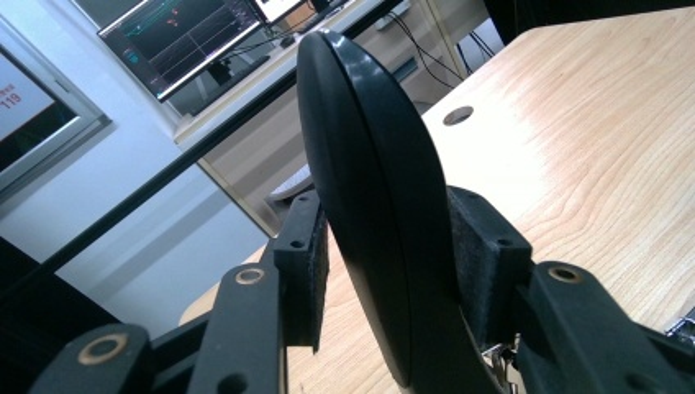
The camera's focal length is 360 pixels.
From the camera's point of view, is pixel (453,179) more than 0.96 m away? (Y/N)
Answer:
N
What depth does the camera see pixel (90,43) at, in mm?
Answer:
1311 mm
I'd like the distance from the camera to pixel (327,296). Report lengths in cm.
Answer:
41.6 cm
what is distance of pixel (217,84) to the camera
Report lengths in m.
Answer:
1.842 m
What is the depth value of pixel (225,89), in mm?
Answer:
1603 mm
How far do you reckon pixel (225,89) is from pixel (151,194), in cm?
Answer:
71.1 cm
